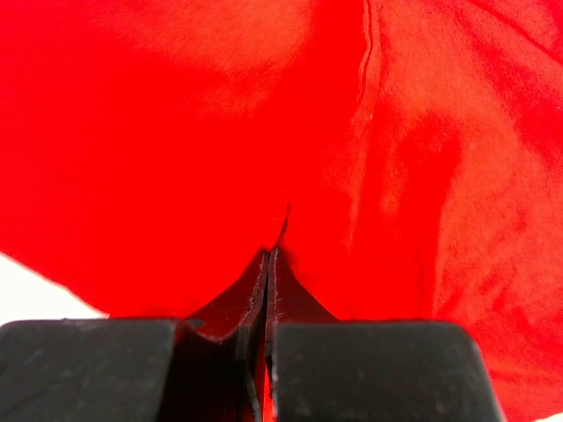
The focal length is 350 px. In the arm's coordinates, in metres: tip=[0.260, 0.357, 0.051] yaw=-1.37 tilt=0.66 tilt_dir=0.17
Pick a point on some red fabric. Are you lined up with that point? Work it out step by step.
Red fabric: at (167, 125)
Going straight down, the gripper lands at: (271, 248)
Error right in the picture ≈ -0.044 m
Error up in the picture ≈ 0.057 m
Picture right, in the arm's axes = (cos(yaw), sin(yaw)) = (cos(-1.37), sin(-1.37)) = (0.199, -0.980)
Picture up, in the arm's axes = (-sin(yaw), cos(yaw)) = (0.980, 0.199)
Move = error right × picture right + error up × picture up = -0.044 × (0.199, -0.980) + 0.057 × (0.980, 0.199) = (0.047, 0.054) m
Goal = tip + move = (0.260, 0.357) + (0.047, 0.054) = (0.307, 0.411) m
Distance to move = √(0.047² + 0.054²) = 0.072 m
Lined up (within 0.02 m)? 0.072 ≥ 0.02, so no
